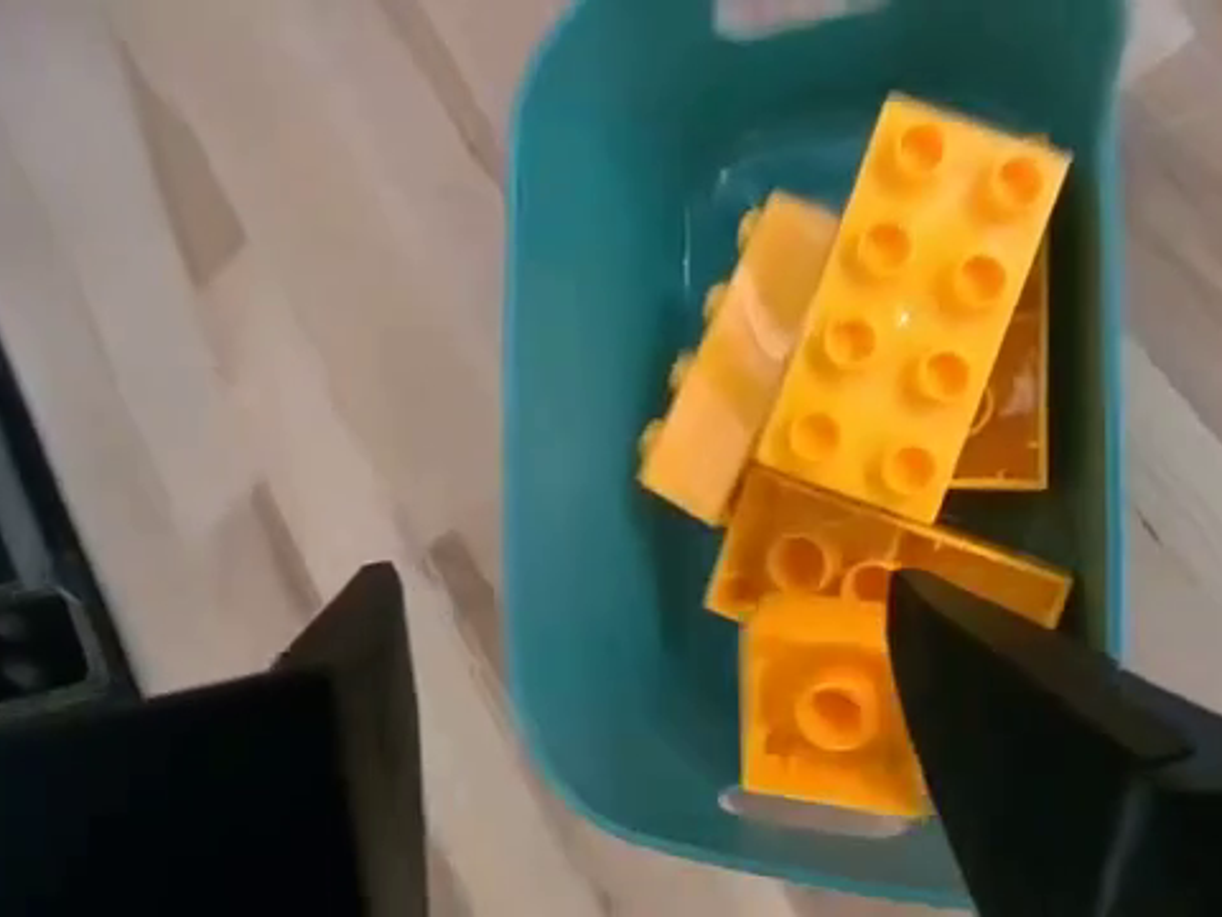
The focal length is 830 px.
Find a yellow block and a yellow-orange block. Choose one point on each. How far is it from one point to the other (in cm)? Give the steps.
Yellow block: pixel (828, 755), depth: about 14.3 cm
Yellow-orange block: pixel (943, 227), depth: about 13.4 cm
Difference across the image: about 9.0 cm
Depth difference = 14.3 - 13.4 = 0.9 cm
Straight-line distance = sqrt(difference across the image^2 + depth difference^2) = sqrt(9.0^2 + 0.9^2) = 9.0 cm
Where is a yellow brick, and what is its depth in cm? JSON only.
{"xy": [1004, 449], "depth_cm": 15.2}
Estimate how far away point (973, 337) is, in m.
0.135
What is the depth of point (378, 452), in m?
0.248
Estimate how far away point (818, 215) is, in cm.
15.8
